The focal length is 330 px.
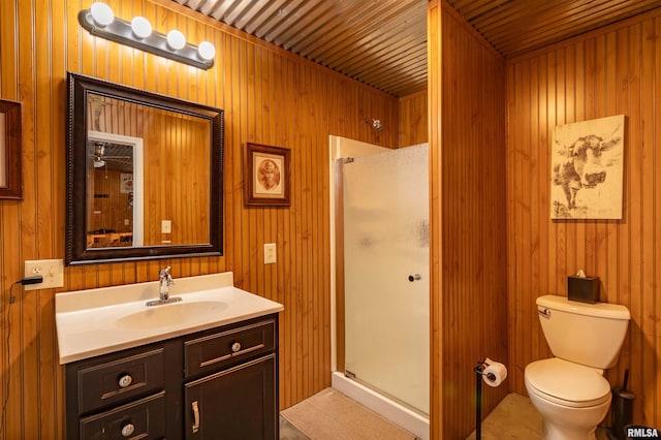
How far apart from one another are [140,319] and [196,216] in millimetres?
585

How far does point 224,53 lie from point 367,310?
1.91 m

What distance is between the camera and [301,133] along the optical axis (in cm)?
230

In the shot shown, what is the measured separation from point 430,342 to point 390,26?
6.12 ft

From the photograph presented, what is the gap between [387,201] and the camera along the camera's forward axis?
7.15 ft

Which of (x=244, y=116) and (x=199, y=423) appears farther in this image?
(x=244, y=116)

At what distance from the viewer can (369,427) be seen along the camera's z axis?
202 cm

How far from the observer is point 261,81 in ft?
6.88

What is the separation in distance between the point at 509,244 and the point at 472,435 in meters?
1.29

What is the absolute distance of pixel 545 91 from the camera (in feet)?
7.31

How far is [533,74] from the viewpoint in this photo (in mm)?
2287

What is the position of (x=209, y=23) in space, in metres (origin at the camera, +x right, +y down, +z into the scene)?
(-0.69, -1.12, 1.87)

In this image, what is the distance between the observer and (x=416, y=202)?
78.6 inches

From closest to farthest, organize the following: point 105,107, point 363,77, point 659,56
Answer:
point 105,107 → point 659,56 → point 363,77

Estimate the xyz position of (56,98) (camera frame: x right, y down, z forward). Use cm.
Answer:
(-119, -53, 143)

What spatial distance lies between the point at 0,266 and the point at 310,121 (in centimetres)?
181

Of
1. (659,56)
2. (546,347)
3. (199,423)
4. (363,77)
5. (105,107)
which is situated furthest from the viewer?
(363,77)

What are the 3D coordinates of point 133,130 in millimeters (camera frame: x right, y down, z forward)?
(-974, -442, 1624)

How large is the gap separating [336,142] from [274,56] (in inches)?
28.5

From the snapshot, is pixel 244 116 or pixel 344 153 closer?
pixel 244 116

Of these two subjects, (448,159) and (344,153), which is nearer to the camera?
(448,159)

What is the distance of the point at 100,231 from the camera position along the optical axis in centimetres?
152

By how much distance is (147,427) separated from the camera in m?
1.16
